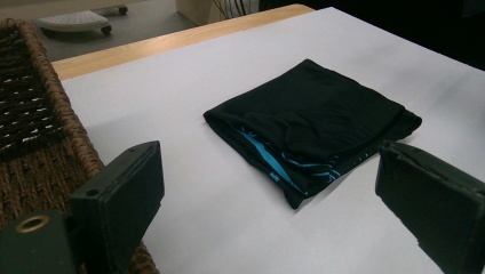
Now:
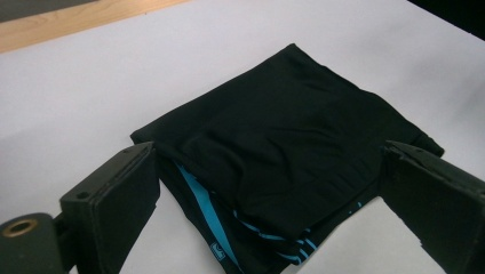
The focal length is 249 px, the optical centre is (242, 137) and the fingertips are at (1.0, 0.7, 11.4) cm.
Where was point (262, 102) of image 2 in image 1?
[291, 94]
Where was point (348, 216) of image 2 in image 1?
[358, 163]
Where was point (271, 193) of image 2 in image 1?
[306, 141]
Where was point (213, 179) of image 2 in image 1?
[267, 134]
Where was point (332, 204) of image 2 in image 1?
[348, 145]
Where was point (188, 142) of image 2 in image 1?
[246, 114]
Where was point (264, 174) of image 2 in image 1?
[300, 131]
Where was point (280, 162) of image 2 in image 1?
[309, 126]
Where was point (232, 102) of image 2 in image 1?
[270, 95]
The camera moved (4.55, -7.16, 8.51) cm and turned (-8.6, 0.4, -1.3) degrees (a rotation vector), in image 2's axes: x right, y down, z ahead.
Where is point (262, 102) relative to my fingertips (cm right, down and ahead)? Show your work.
In image 1: (291, 94)
Lens distortion: small
Corrected for the turn = (291, 94) rotated by (8.6, -0.4, 1.3) degrees = (292, 55)
Parallax in y = 55 − 102 = -47 px
Pixels from centre = 55 − 137 = -82 px
Depth = (focal length × move down − pixels from centre × move ahead) ÷ parallax = (249 × (-7.16) − (-82) × 8.51) ÷ (-47) = (-1782.84 − (-697.82)) ÷ (-47) = -1085.02 ÷ (-47) = 23.1 cm
Right of the camera = (x − centre x) × depth ÷ focal length = (262 − 242) × 23.1 ÷ 249 = 1.9 cm
Down from the camera = (y − centre y) × depth ÷ focal length = (102 − 137) × 23.1 ÷ 249 = -3.2 cm
Offset = (right, down, depth) − fingertips = (1.9, -3.2, 23.1) − (1.0, 0.7, 11.4) = (0.9, -3.9, 11.7) cm
If I closed now, would that point be between the fingertips? no
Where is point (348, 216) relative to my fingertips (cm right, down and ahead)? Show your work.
In image 1: (358, 163)
Lens distortion: small
Corrected for the turn = (358, 163) rotated by (8.6, -0.4, 1.3) degrees = (355, 128)
Parallax in y = 128 − 216 = -88 px
Pixels from centre = 128 − 137 = -9 px
Depth = (focal length × move down − pixels from centre × move ahead) ÷ parallax = (249 × (-7.16) − (-9) × 8.51) ÷ (-88) = (-1782.84 − (-76.59)) ÷ (-88) = -1706.25 ÷ (-88) = 19.4 cm
Right of the camera = (x − centre x) × depth ÷ focal length = (348 − 242) × 19.4 ÷ 249 = 8.3 cm
Down from the camera = (y − centre y) × depth ÷ focal length = (216 − 137) × 19.4 ÷ 249 = 6.2 cm
Offset = (right, down, depth) − fingertips = (8.3, 6.2, 19.4) − (1.0, 0.7, 11.4) = (7.3, 5.5, 8.0) cm
If I closed now, would that point be between the fingertips? no
